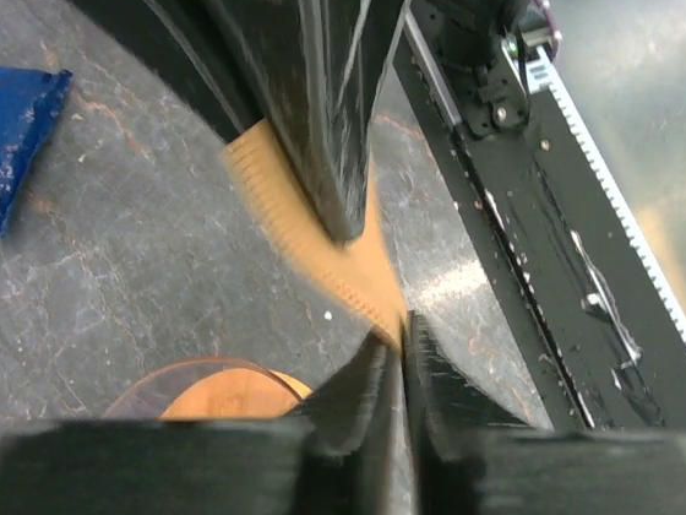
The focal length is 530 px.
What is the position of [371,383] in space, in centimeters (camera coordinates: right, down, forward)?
(0.5, 2.2, 9.4)

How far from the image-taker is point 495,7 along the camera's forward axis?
43.0 cm

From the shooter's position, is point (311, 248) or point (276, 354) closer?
point (311, 248)

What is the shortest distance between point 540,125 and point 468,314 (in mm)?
212

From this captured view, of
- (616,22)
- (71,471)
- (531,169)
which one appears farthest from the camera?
(616,22)

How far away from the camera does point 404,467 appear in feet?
0.299

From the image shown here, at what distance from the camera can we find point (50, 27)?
1.956 feet

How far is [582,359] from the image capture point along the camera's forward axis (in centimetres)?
45.4

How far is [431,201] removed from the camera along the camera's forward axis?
0.511m

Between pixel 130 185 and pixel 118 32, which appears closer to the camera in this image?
pixel 118 32

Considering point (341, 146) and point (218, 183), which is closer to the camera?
point (341, 146)

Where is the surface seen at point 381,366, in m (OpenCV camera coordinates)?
(0.008, 0.021, 0.103)

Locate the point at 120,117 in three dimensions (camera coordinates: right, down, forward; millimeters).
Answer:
(-219, -140, 559)

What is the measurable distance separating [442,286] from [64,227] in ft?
1.172

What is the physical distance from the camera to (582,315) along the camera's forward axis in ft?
1.526

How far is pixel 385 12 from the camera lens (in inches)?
4.82

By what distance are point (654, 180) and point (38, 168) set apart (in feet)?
1.990

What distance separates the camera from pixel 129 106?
0.562 metres

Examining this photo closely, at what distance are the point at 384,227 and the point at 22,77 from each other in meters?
0.374

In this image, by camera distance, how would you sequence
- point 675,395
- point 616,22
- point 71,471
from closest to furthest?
point 71,471, point 675,395, point 616,22

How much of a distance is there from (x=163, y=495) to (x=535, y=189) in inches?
20.47

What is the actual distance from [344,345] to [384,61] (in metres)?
0.368

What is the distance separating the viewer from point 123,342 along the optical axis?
19.29 inches
